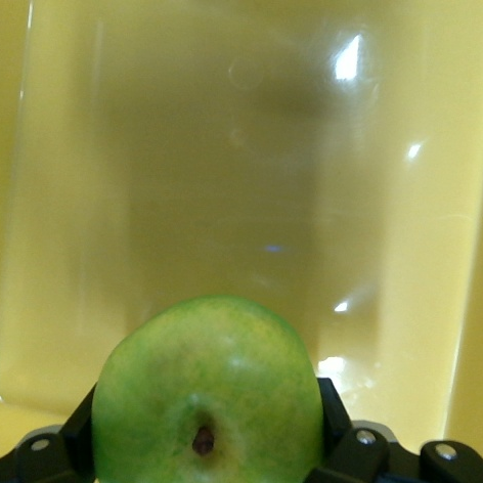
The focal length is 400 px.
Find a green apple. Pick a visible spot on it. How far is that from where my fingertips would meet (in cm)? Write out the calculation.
Where the fingertips would meet: at (214, 391), depth ~ 16.4 cm
Green apple: at (208, 403), depth ~ 10.9 cm
Ahead = object depth - fingertip depth = 10.9 - 16.4 = -5.5 cm
Right of the fingertips ~ 0.2 cm
Down from the fingertips ~ -1.6 cm
Straight-line distance = sqrt(ahead**2 + right**2 + down**2) = sqrt((-5.5)**2 + 0.2**2 + (-1.6)**2) = 5.7 cm
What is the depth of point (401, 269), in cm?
17.0
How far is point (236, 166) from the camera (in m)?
0.176
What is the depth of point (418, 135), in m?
0.167
